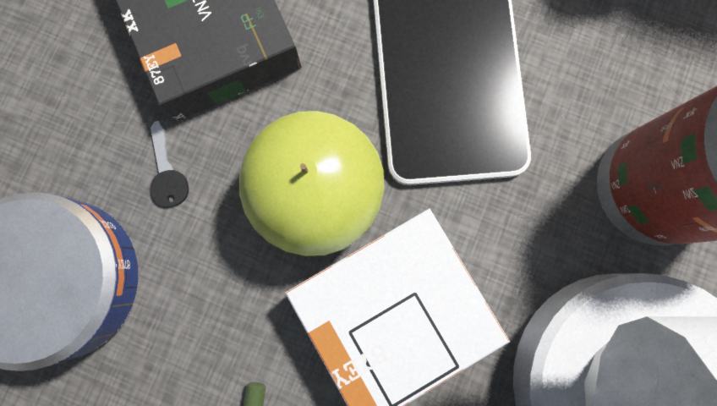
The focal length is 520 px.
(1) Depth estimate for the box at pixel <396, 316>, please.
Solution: The scene depth at the box at pixel <396, 316> is 9.8 inches.
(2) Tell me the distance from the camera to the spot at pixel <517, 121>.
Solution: The distance from the camera to the spot at pixel <517, 121> is 11.2 inches.
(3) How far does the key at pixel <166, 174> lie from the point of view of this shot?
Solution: The range from the camera to the key at pixel <166, 174> is 11.3 inches.
